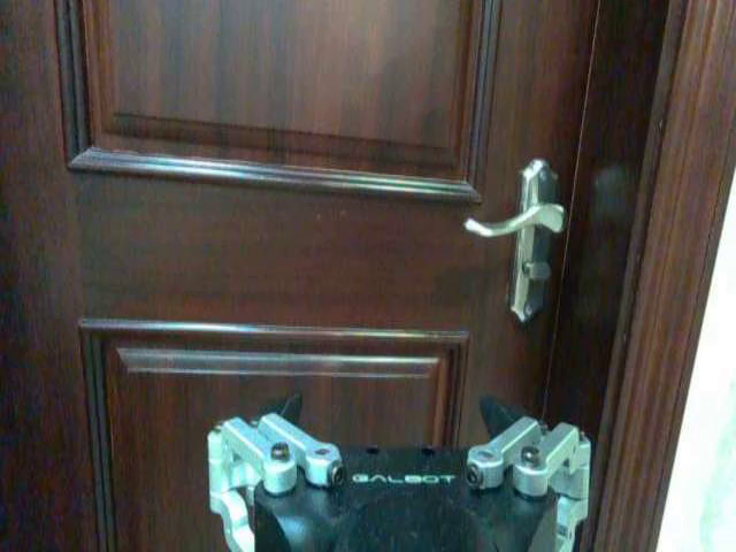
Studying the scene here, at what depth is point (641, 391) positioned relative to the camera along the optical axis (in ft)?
1.294

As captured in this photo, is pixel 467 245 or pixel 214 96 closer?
pixel 214 96

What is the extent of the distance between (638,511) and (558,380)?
0.131m

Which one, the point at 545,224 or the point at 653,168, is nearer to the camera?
the point at 653,168

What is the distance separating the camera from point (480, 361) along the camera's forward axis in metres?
0.503

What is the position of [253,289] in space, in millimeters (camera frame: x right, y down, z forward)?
(-143, 8, 448)

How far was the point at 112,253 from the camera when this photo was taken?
421 mm

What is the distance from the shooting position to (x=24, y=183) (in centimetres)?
39.8

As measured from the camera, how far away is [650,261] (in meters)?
0.375

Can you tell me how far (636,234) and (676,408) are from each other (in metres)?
0.146

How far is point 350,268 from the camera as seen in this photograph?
0.459 m

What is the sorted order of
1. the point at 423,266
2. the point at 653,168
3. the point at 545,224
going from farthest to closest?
the point at 423,266, the point at 545,224, the point at 653,168

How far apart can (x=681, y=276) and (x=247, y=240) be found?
1.505ft

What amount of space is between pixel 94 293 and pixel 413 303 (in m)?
0.373

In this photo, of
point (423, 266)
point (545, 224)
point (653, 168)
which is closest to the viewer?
point (653, 168)

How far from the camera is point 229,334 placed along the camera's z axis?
0.455m

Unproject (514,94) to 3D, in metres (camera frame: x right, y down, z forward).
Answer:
(0.168, -0.166, 0.448)

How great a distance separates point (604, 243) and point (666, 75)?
13.4 centimetres

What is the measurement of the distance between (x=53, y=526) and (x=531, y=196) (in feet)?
2.206

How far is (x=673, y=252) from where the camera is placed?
0.370 m

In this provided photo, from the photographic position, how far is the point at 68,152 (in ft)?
1.306

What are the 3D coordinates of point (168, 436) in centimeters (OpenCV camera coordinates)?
(-25.7, 14.7, 46.9)
